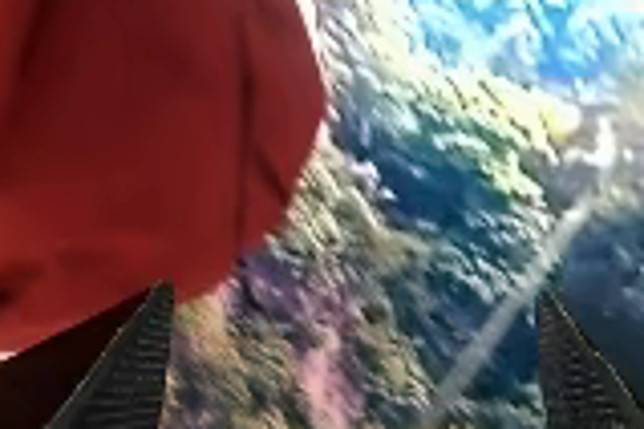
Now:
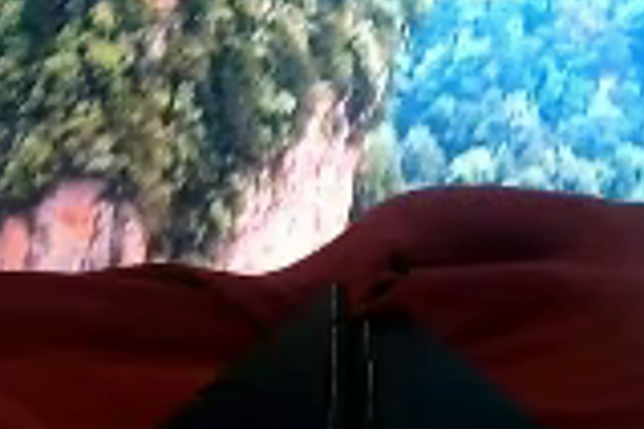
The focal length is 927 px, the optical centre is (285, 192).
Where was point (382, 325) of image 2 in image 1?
on the gripper
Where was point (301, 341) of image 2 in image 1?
on the gripper
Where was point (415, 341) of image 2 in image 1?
on the gripper
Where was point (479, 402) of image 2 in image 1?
on the gripper
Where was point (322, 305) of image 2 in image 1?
on the gripper
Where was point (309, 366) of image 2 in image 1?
on the gripper
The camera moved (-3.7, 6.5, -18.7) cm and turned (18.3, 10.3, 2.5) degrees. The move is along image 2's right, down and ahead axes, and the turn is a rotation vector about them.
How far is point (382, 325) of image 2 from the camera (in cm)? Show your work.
Same point in image 1: it moves with the camera, so can't triangulate
Depth ≈ 15.3 cm
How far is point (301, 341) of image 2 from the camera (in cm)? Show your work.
Same point in image 1: it moves with the camera, so can't triangulate
Depth ≈ 14.4 cm
